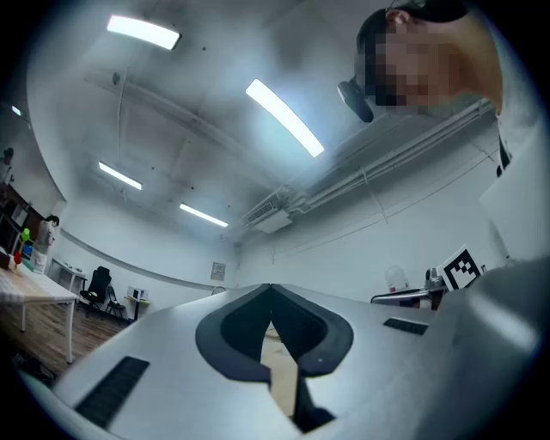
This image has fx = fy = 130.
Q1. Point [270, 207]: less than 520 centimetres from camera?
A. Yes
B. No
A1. A.

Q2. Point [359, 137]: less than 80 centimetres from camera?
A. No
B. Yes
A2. A.

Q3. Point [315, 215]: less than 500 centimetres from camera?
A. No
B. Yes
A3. B.

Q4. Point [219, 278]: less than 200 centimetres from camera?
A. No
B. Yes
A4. A.

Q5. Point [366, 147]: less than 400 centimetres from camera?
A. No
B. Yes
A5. B.

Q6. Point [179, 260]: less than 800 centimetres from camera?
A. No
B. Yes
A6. B.

